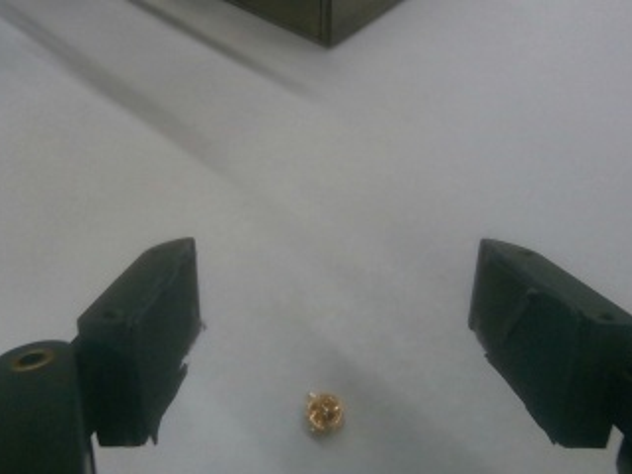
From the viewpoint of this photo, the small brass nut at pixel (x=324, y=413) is 13.8 centimeters away.
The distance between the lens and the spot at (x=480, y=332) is 9.6 centimeters.
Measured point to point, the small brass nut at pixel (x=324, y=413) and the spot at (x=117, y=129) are 17.7 centimeters apart.
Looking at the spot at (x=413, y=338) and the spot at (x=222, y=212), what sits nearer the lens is the spot at (x=413, y=338).
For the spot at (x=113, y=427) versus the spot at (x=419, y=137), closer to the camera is the spot at (x=113, y=427).
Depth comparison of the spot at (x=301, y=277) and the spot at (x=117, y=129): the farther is the spot at (x=117, y=129).
